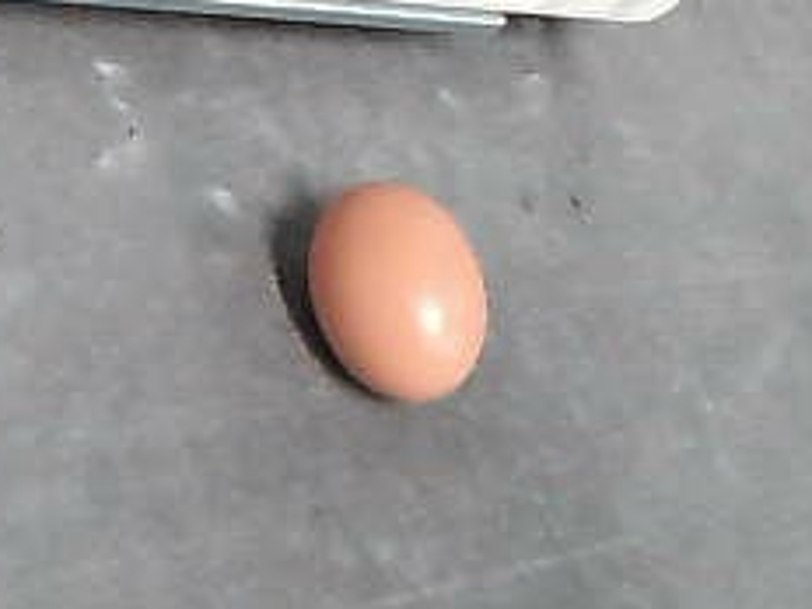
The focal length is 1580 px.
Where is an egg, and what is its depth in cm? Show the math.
Position in the image: (397, 295)
Edges: (397, 183), (397, 397)
Span in pixels = 397 - 183 = 214 px
Real span ≈ 5.8 cm
Depth = focal length × real span / span in pixels = 1580 × 5.8 / 214 = 42.8 cm
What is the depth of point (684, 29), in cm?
60.2
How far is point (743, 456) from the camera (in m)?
0.50
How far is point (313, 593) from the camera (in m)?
0.38
